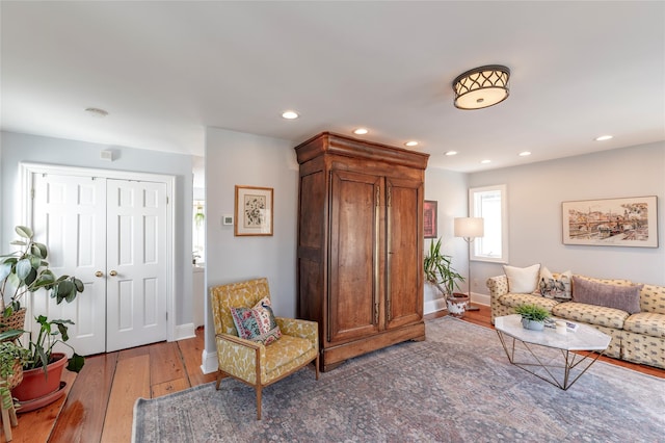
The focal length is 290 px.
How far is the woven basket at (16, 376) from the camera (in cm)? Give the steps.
Opposite edges: (20, 362), (11, 389)
Physical size ≈ 20.2 cm
Size in the image = sqrt((20 - 11)^2 + (389 - 362)^2) = 28 px
Distance from the camera = focal length * physical size / size in the image = 290 * 20.2 / 28 = 209.2 cm
